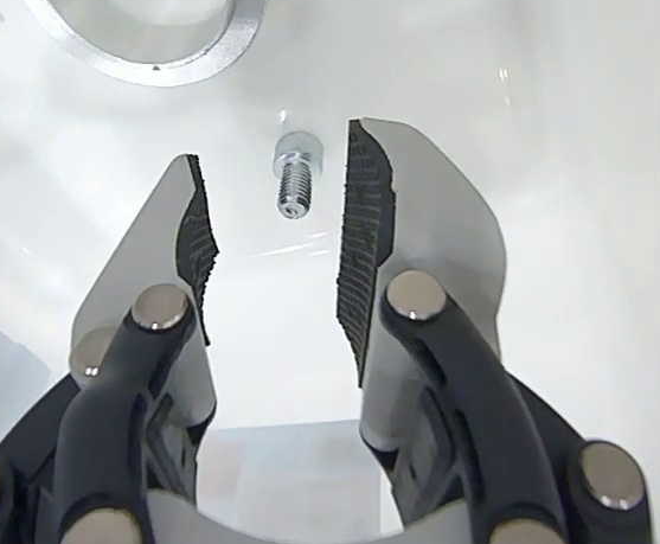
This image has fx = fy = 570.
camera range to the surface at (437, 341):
3.3 inches.
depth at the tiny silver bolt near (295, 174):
5.4 inches.
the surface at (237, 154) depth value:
5.8 inches.
